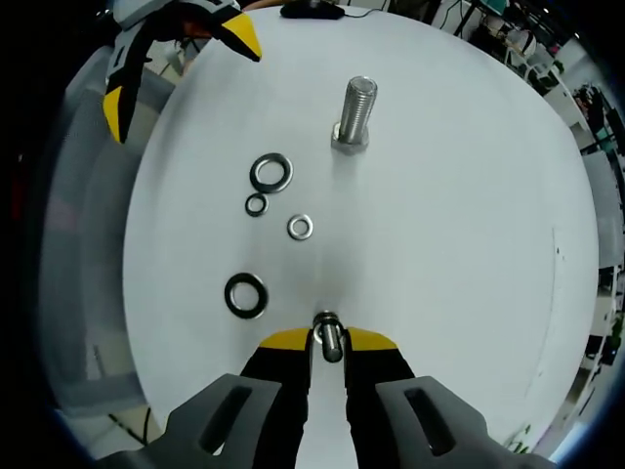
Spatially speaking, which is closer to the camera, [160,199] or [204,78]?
[160,199]

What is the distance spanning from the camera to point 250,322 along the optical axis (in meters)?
0.14

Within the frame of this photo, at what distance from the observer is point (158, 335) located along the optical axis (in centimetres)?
14.0

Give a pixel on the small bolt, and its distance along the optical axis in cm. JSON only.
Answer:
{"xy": [329, 327], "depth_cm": 12.1}

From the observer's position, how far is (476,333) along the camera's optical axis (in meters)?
0.14

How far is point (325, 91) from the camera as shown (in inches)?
6.71

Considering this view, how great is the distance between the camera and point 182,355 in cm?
13.8

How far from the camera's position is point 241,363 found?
14.0 cm

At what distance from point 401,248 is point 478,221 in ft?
0.30

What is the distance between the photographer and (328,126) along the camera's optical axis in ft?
0.54

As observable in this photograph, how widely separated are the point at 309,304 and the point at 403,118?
191 mm

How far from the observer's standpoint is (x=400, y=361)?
0.228 feet

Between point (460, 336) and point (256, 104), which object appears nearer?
point (460, 336)

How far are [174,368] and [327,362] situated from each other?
6.03 inches

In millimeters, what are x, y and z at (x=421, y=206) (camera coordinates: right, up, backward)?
(85, 27, -157)

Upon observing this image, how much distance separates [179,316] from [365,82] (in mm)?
227

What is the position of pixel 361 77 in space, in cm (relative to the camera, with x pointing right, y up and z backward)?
(2.6, 9.9, -9.8)
